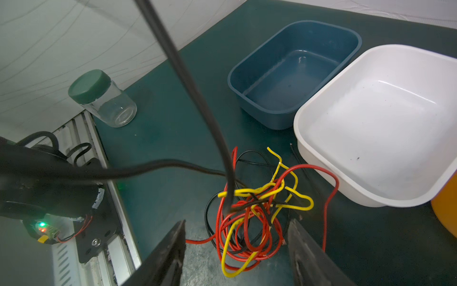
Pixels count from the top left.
Trimming one side off the image so that the green lid is cut out, which side goes, the left or right?

Left.

In the camera's view, shifting the gripper which way, left or right, would narrow the sideways gap to the green lid?

Left.

